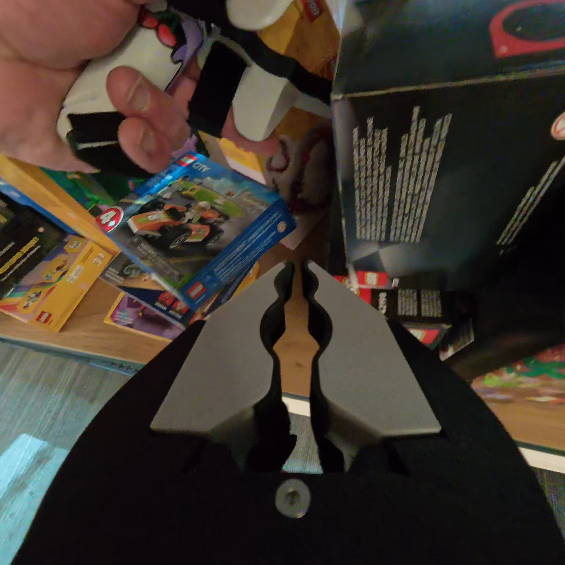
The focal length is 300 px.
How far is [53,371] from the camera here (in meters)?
1.255

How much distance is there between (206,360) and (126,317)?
354 millimetres

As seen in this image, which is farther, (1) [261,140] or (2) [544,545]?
(1) [261,140]

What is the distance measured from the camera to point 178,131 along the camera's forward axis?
16.0cm

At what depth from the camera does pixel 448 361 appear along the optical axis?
0.695 ft

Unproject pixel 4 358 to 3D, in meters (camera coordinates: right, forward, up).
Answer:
(-1.201, 1.348, -0.334)

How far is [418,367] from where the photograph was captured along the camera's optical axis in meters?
0.076

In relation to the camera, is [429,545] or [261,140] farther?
[261,140]

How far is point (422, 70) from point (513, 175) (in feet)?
0.176

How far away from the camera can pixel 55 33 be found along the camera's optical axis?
4.60 inches

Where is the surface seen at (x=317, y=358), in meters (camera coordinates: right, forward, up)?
(0.010, 0.080, -0.021)

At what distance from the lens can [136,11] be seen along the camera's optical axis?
0.129 m

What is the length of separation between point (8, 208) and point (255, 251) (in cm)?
39.7

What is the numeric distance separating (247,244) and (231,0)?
18.9cm

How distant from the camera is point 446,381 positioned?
0.237 feet

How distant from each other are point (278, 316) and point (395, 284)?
5.10 inches

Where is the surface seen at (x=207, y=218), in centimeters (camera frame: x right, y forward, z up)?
(-7.4, 30.6, 6.2)

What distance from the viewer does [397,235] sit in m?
0.158

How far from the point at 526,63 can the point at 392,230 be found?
8.0 centimetres

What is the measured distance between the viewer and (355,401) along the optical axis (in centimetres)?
6.8
